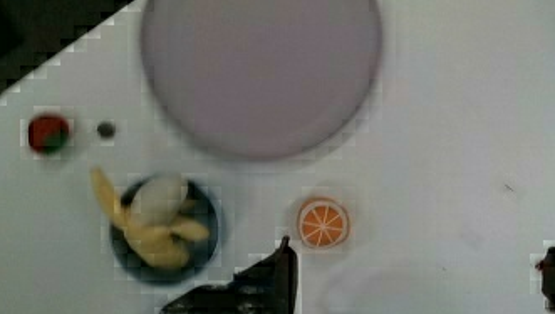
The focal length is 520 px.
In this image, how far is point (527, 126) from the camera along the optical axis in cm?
52.7

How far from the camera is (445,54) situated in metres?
0.527

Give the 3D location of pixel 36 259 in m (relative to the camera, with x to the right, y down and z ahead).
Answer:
(-0.255, 0.109, 0.569)

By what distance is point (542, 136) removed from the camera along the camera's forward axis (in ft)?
1.728

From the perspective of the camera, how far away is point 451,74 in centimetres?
52.8

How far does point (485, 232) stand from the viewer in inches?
21.14

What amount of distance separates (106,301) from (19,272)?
0.312 feet

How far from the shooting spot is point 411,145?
535mm

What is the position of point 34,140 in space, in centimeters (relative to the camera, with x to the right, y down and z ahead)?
(-25.1, -1.7, 55.9)

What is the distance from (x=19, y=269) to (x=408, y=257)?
0.414 metres

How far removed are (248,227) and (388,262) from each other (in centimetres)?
15.4

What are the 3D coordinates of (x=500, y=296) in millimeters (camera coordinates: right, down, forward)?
(240, 150, 541)

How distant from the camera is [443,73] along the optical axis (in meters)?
0.528

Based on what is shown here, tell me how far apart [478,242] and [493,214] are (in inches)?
1.35

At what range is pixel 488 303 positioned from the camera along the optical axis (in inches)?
21.36

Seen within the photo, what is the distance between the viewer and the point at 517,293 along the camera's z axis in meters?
0.540

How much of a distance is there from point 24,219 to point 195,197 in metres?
0.181

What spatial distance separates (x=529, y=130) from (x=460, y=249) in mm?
145
